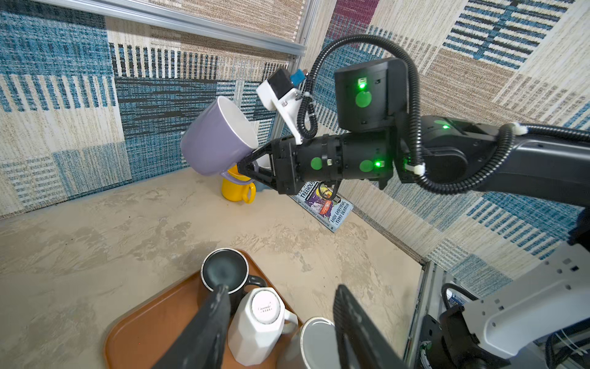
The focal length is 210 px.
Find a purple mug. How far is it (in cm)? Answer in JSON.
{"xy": [220, 139], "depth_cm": 27.7}
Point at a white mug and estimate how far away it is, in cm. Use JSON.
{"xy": [257, 327], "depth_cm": 29.3}
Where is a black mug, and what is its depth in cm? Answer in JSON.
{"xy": [224, 268], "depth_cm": 35.6}
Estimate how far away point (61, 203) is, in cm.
46.1
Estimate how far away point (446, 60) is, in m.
0.513
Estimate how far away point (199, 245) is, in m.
0.480
